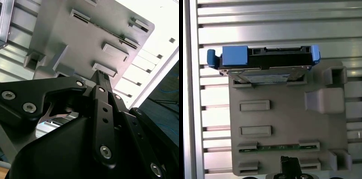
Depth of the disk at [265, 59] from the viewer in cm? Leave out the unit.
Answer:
19.0
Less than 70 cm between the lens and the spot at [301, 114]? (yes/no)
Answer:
Yes.
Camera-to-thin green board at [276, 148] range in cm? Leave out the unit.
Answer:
32.2
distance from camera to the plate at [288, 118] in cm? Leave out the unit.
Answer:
33.3
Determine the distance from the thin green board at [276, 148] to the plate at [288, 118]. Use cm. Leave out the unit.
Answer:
5.7
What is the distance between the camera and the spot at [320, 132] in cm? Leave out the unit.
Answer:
33.2
